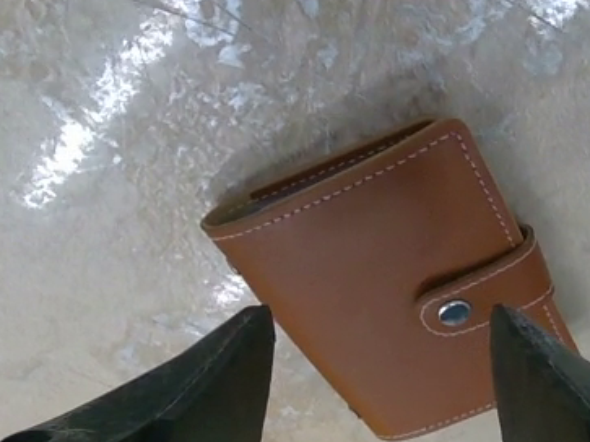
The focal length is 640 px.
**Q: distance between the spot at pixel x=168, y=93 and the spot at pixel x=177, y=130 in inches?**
Approx. 0.4 in

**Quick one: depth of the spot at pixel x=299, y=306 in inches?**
Approx. 7.4 in

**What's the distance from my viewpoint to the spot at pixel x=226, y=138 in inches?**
Approx. 7.0 in

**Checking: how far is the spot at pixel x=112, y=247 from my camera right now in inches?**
Approx. 8.1 in

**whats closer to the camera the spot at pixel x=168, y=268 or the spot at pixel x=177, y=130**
The spot at pixel x=177, y=130

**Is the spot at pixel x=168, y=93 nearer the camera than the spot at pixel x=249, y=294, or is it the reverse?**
The spot at pixel x=168, y=93

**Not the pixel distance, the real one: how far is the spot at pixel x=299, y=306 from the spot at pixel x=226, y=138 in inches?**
Approx. 2.1 in

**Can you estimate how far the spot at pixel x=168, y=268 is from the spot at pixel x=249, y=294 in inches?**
Approx. 1.0 in

